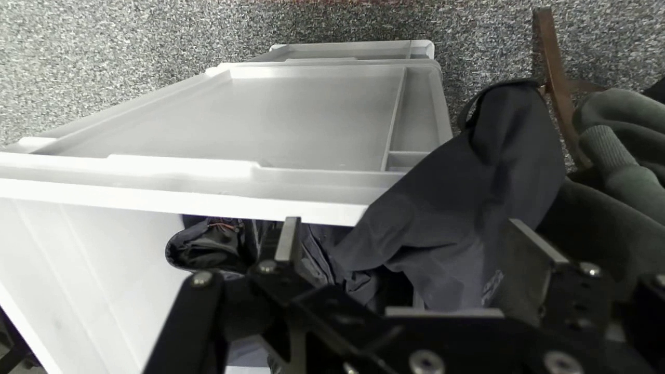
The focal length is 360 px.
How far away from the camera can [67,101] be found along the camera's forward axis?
1.115m

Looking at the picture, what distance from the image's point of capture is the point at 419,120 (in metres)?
0.337

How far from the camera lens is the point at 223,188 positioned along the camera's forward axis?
8.53 inches

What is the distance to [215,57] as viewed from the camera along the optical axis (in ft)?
3.076

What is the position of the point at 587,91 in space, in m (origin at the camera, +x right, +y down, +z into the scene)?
(0.537, -0.197, 0.733)

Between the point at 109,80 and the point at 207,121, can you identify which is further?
the point at 109,80

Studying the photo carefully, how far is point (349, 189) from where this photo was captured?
0.209m

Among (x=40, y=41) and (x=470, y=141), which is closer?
(x=470, y=141)

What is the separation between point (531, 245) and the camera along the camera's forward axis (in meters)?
0.131

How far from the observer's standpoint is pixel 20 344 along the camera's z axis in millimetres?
1738

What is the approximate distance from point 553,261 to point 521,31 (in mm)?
807

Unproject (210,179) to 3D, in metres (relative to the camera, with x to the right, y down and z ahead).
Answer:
(-0.076, -0.005, 0.230)

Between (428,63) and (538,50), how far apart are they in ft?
1.283

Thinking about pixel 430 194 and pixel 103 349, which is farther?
pixel 103 349

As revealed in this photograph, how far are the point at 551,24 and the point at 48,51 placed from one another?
1.307 m

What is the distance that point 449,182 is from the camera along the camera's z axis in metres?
0.188

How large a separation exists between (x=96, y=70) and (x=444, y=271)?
1.185 meters
